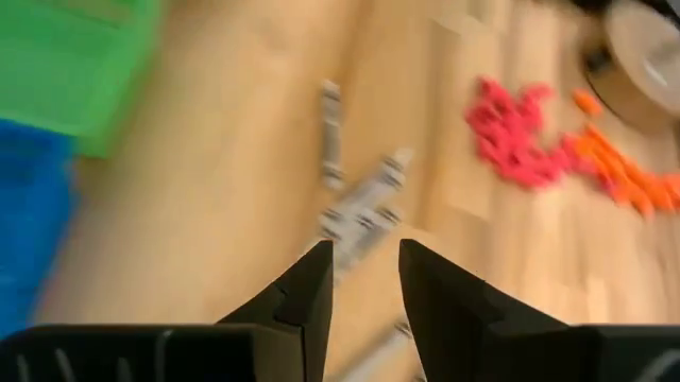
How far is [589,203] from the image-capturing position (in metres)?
0.306

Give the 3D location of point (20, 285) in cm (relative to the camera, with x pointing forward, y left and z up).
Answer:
(13.1, 12.3, -3.6)

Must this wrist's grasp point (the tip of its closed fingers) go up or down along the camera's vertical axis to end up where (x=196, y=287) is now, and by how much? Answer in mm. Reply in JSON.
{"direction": "down", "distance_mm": 33}

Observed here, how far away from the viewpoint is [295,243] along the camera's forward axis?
215mm

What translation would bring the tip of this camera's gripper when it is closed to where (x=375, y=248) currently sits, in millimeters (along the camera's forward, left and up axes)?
(121, -14, -18)

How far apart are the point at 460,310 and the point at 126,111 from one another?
21.9cm

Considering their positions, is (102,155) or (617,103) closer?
(102,155)

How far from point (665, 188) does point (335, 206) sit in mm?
336

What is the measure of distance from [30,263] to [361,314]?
0.164 m

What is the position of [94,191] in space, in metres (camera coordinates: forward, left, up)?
(0.189, 0.136, 0.001)

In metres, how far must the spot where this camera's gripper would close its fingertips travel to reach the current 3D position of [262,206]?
0.122

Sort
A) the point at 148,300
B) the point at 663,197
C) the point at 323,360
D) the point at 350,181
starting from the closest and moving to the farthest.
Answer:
the point at 323,360
the point at 148,300
the point at 350,181
the point at 663,197

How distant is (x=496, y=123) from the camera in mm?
287

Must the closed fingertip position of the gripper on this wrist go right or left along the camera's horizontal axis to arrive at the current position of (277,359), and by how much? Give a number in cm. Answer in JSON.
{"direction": "left", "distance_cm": 1.8}

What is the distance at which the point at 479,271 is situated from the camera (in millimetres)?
249

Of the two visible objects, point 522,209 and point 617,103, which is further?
point 617,103

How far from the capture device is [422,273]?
0.085m

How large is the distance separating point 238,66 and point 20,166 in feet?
0.450

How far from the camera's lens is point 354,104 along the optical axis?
0.261 meters

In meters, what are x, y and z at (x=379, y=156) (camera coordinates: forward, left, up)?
(0.254, -0.030, 0.028)

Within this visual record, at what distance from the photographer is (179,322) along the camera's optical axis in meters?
0.182

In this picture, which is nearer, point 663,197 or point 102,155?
point 102,155

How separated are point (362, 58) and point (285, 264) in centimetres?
17.5

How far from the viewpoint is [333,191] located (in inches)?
9.19

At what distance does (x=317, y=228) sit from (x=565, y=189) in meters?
0.231

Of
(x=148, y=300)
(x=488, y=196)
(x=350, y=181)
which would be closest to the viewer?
(x=148, y=300)

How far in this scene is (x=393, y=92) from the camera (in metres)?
0.277
